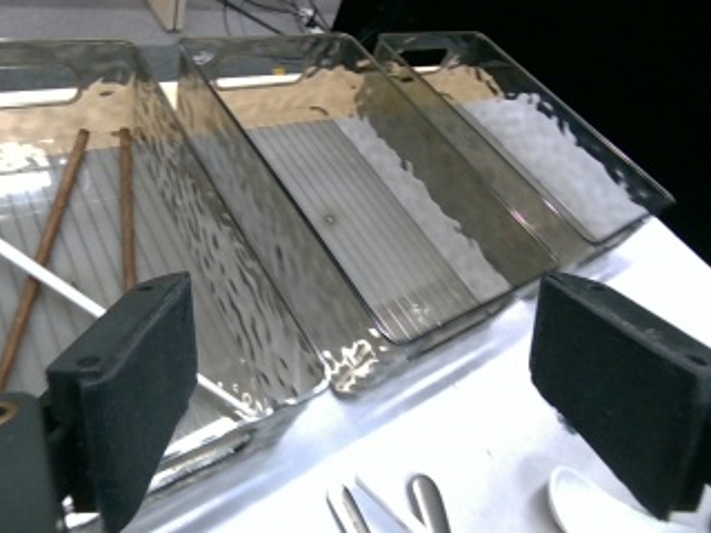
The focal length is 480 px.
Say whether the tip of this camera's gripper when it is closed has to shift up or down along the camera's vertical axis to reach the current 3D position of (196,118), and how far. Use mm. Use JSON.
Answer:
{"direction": "up", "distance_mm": 111}

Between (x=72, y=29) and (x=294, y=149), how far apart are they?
4.731ft

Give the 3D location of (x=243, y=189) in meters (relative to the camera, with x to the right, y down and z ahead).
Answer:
(-0.073, -0.049, 0.307)

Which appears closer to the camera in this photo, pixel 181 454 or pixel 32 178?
pixel 181 454

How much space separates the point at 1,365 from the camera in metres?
0.223

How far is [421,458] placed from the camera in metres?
0.286

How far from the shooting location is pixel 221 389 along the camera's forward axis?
26.2 cm

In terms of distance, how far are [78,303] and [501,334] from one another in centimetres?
28.8

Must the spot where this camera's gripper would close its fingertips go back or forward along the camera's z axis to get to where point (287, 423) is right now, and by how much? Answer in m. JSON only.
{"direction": "forward", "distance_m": 0.114}

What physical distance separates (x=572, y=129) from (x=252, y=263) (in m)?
0.383

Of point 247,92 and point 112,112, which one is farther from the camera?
point 247,92

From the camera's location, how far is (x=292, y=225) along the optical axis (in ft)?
0.890

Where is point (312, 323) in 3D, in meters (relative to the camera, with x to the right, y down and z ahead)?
(-0.026, 0.034, 0.285)

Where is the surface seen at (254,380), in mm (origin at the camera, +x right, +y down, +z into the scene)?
(-58, 65, 272)

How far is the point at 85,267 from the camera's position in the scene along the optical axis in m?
0.275

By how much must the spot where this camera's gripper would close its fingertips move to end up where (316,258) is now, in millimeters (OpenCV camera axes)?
(-24, -12, 147)

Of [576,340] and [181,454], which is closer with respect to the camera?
[576,340]

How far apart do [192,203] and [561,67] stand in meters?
1.049

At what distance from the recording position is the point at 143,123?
32.3cm

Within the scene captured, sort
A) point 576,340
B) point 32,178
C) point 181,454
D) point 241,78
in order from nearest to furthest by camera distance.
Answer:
point 576,340
point 181,454
point 32,178
point 241,78

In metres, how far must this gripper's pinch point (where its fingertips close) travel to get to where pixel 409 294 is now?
0.246

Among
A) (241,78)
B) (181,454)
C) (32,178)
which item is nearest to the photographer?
(181,454)

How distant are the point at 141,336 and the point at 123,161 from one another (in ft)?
0.978

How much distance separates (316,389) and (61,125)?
0.875ft

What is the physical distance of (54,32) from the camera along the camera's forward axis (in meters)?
1.384

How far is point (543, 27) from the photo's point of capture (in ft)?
3.593

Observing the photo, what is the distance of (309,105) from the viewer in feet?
1.441
